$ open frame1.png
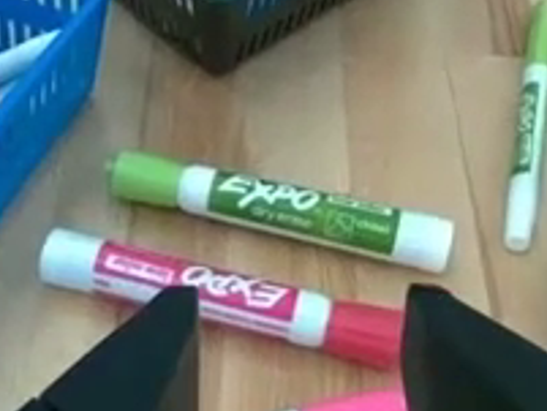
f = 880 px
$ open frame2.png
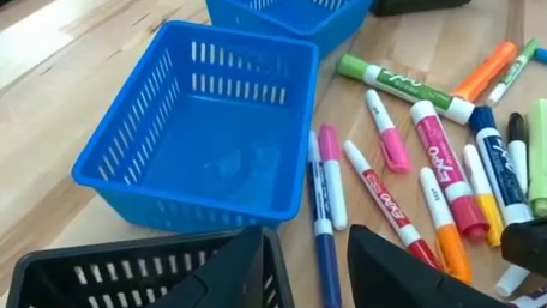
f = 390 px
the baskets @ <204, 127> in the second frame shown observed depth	0.297 m
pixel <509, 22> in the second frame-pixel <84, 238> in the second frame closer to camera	Pixel <84, 238> in the second frame
